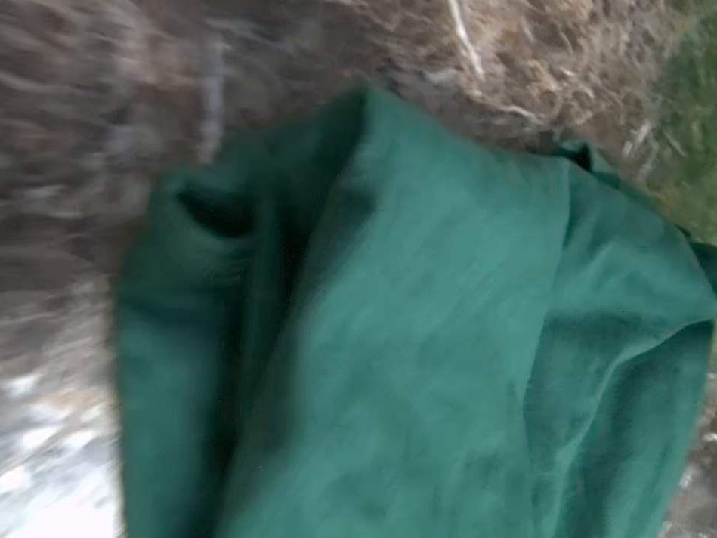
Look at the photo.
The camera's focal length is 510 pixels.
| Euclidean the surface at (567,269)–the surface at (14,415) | 18 cm |
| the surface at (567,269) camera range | 19 cm |
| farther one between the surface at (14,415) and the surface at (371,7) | The surface at (371,7) |
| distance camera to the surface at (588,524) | 20 cm |
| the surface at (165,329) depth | 13 cm |
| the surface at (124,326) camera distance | 13 cm |
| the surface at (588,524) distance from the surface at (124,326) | 18 cm |
